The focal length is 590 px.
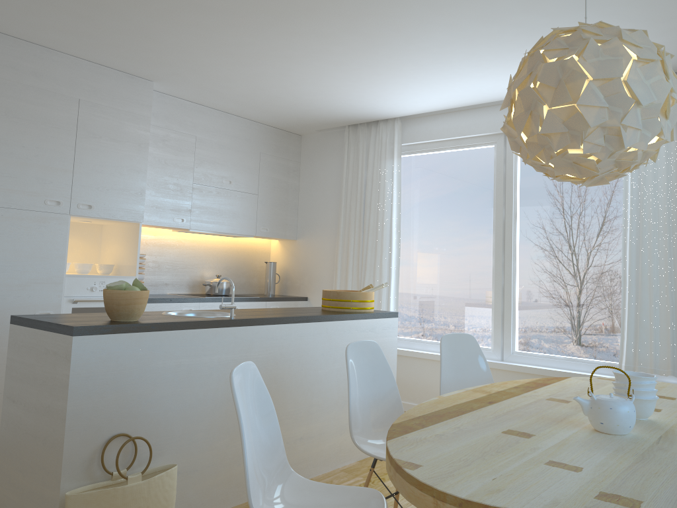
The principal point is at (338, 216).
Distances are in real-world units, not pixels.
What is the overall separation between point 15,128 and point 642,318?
4.47 metres

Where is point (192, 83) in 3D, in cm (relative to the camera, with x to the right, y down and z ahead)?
(-119, -109, 477)

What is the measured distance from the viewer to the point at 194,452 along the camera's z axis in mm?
2813

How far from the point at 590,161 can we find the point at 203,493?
232 centimetres

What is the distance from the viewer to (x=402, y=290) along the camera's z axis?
5533mm

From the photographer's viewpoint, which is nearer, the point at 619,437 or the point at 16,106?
the point at 619,437

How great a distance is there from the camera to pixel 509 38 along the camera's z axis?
363cm

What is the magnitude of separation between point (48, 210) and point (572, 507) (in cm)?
385

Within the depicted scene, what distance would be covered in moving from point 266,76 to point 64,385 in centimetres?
284

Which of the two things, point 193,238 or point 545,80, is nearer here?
point 545,80

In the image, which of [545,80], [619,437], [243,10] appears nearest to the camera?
[619,437]

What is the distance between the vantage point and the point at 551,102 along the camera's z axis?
6.83 ft

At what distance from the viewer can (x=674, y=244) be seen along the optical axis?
3.98 metres

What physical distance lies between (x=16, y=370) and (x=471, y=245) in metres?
3.64

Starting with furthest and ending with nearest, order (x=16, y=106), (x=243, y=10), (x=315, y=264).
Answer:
(x=315, y=264) > (x=16, y=106) > (x=243, y=10)

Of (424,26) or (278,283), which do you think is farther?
(278,283)

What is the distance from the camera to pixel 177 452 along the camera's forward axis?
2.74m

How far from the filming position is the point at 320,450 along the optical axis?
353 cm

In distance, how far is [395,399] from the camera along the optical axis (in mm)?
2781

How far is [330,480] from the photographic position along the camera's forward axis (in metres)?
3.43

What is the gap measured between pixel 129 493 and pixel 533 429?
1.62 m

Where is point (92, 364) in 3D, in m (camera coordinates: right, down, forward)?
(-1.02, 0.61, 2.43)

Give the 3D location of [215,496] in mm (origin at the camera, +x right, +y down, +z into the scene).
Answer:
(-611, 1384, 2900)
